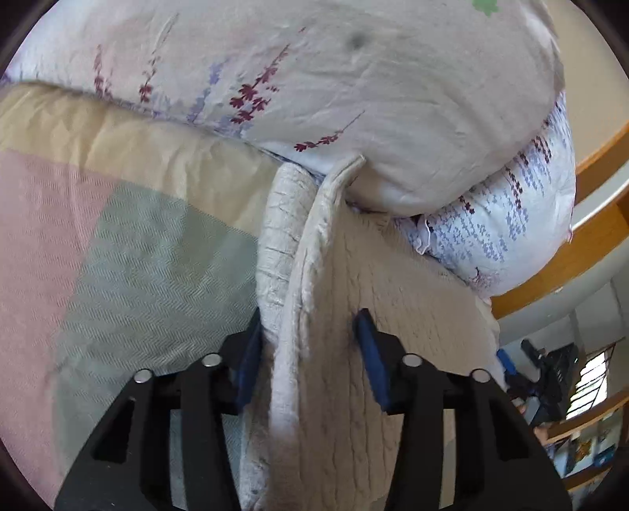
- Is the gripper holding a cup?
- No, it isn't.
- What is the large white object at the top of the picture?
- A pillow with a printed leafy pattern.
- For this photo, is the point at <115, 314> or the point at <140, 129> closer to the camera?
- The point at <115, 314>.
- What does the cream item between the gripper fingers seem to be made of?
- It seems to be made of knitted fabric.
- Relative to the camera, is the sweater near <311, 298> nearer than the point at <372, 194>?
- Yes.
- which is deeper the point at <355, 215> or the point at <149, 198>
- The point at <355, 215>.
